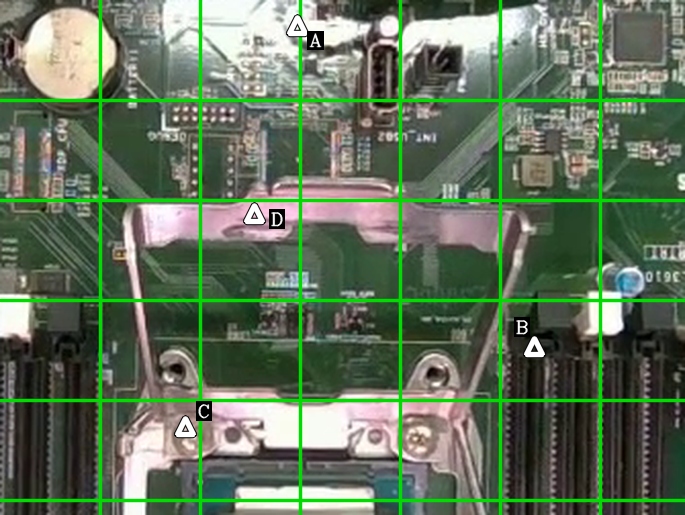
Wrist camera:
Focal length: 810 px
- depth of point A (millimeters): 177
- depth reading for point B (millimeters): 167
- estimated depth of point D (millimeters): 173
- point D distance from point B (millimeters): 64
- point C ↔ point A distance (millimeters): 89
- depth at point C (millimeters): 166
